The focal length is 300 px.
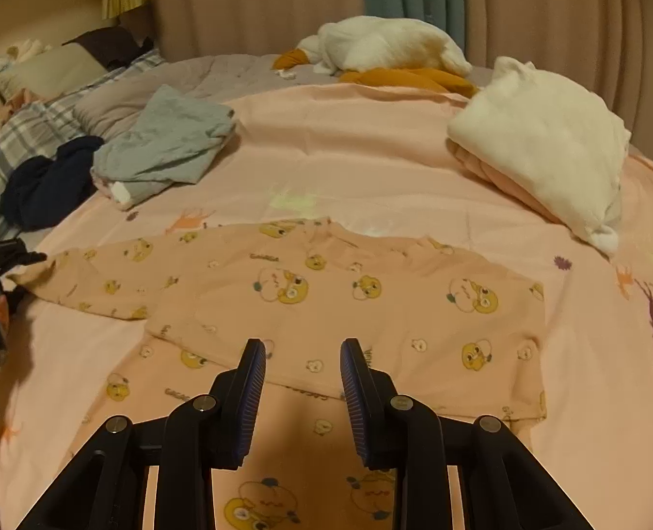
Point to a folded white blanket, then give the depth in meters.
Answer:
(544,143), 0.291 meters

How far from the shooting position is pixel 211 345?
0.228m

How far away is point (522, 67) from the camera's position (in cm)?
31.4

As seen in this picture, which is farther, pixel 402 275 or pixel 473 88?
pixel 473 88

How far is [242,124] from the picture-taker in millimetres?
495

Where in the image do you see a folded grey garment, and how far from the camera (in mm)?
(166, 148), 443 mm

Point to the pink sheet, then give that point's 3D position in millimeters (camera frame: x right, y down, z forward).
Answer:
(355,143), at (48, -192, 443)

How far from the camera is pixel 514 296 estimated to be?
240 mm

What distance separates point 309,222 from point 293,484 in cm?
25.3

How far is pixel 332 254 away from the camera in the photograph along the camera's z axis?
29.3cm

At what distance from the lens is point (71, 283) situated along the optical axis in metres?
0.292

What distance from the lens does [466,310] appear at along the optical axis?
241 mm

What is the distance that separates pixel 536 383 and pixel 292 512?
0.198m

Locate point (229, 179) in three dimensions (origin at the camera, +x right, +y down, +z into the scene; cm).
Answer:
(-15.2, -13.6, 44.1)

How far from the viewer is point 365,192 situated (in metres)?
0.384

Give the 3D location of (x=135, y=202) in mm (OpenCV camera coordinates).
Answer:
(-313, -106, 413)

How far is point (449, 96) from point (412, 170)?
165mm

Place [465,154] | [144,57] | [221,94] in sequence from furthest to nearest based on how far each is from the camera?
[144,57] → [221,94] → [465,154]

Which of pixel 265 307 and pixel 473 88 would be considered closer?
pixel 265 307

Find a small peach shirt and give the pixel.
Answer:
(355,298)
